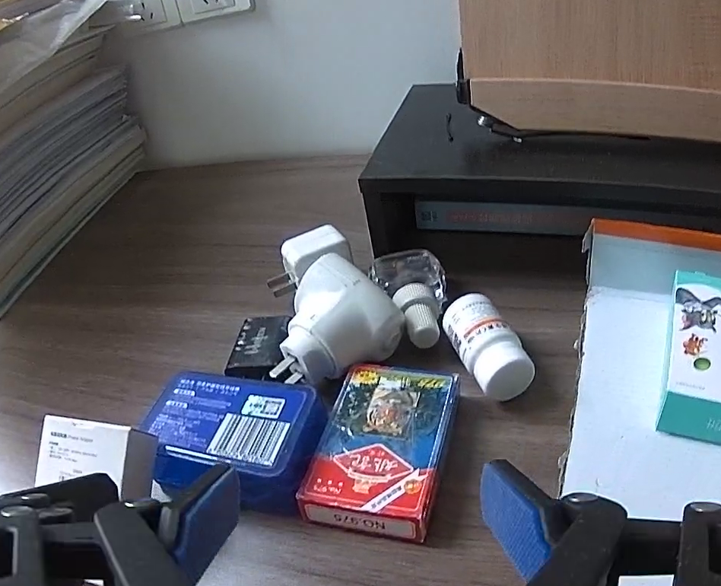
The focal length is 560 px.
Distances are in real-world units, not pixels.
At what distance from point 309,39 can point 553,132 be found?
11.02 inches

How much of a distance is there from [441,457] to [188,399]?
132 millimetres

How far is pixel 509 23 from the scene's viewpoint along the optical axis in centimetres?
34.4

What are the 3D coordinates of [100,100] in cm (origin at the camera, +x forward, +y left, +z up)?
(55.3, 28.4, 21.5)

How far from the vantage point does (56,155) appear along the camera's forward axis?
19.90 inches

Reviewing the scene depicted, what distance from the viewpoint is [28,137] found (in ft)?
1.507

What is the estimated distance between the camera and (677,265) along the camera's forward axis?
0.313 m

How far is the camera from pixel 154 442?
9.91 inches

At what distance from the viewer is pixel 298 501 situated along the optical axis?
9.51 inches

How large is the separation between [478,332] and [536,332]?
56 millimetres

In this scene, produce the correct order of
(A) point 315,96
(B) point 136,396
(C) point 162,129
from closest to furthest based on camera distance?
(B) point 136,396 → (A) point 315,96 → (C) point 162,129

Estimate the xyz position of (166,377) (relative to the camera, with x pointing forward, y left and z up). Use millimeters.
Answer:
(348, 125, -53)

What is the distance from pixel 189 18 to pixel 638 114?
1.463 ft

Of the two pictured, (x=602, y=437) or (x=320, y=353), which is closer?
(x=602, y=437)

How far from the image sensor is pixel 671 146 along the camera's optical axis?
1.090 ft

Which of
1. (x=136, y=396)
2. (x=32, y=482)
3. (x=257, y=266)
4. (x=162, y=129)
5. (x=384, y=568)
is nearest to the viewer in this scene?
(x=384, y=568)

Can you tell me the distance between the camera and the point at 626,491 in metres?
0.230

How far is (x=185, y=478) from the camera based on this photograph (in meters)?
0.257

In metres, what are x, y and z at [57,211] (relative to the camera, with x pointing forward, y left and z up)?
(0.506, 0.301, 0.086)

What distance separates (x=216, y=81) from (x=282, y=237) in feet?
0.769

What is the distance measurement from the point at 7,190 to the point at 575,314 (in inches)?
19.07

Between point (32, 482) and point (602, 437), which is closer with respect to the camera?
point (602, 437)

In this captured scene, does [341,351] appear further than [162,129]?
No
